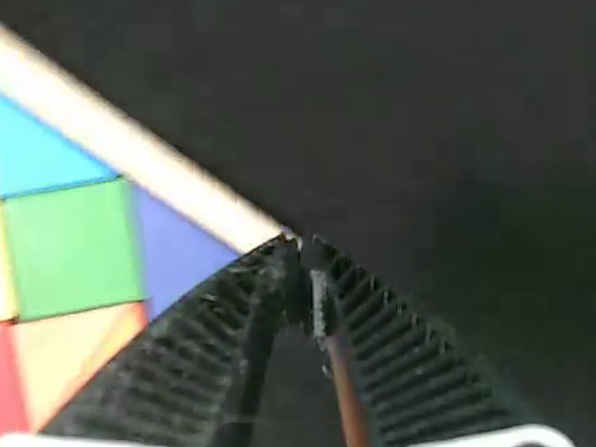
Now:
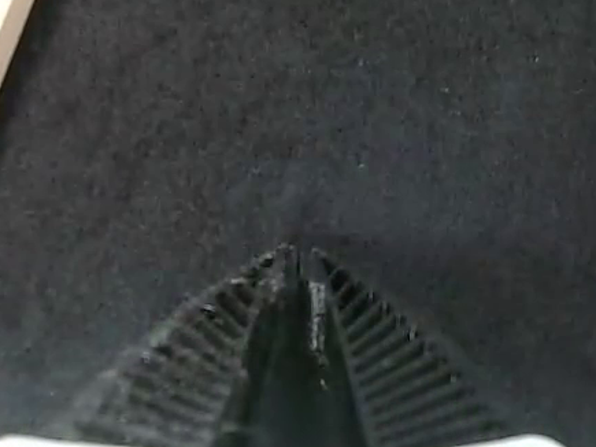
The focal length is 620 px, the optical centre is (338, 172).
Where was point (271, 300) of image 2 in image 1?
on the gripper
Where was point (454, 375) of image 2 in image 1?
on the gripper
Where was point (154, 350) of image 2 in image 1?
on the gripper
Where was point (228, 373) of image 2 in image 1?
on the gripper
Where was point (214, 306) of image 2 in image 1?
on the gripper
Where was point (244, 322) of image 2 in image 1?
on the gripper
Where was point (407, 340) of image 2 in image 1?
on the gripper
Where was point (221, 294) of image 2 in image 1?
on the gripper
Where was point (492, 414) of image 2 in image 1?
on the gripper
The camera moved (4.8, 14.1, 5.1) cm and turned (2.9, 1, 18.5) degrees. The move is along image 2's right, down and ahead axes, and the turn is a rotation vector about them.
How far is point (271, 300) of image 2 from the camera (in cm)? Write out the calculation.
Match in image 1: it moves with the camera, so can't triangulate
Depth ≈ 11.4 cm
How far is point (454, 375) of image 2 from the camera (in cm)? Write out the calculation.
Match in image 1: it moves with the camera, so can't triangulate
Depth ≈ 9.4 cm
